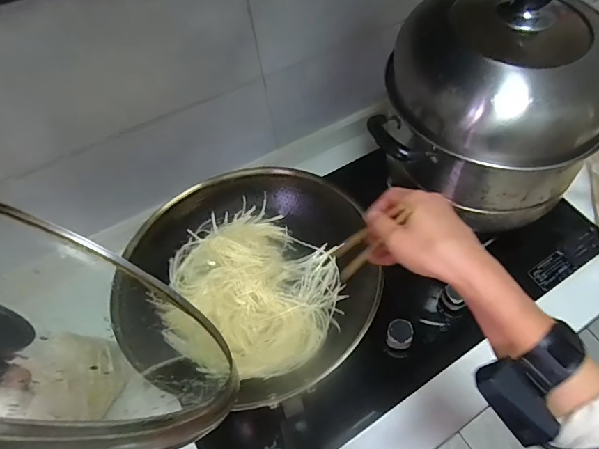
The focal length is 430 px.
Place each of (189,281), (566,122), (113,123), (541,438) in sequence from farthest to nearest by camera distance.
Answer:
(113,123)
(189,281)
(566,122)
(541,438)

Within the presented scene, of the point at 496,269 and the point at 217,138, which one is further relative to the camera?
the point at 217,138

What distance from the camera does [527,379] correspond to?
0.967 feet

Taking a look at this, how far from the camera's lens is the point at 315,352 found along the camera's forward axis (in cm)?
52.6

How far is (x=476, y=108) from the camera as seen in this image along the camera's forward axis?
51.4 cm

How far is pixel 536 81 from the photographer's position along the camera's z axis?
0.492 meters

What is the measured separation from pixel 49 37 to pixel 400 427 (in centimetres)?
64.7

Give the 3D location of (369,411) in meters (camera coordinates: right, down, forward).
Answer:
(0.103, 0.272, 0.587)

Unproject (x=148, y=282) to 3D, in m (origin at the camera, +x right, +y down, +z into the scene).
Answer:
(-0.145, 0.060, 0.448)

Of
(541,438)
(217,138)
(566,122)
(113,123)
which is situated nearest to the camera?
(541,438)

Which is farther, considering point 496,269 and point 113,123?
point 113,123

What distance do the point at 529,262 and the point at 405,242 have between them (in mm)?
589

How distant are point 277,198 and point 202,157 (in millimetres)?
197

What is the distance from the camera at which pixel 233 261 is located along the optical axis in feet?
2.009

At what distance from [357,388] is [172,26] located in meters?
0.543

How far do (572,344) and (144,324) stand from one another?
469 mm

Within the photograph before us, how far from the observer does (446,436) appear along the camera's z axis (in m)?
0.531

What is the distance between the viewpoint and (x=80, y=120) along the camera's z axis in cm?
64.7

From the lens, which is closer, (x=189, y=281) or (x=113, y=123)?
(x=189, y=281)

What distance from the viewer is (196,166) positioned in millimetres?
774

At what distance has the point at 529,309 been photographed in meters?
0.314

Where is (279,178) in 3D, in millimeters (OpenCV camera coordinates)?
(-22, -62, 619)

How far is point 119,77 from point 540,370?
0.616 meters
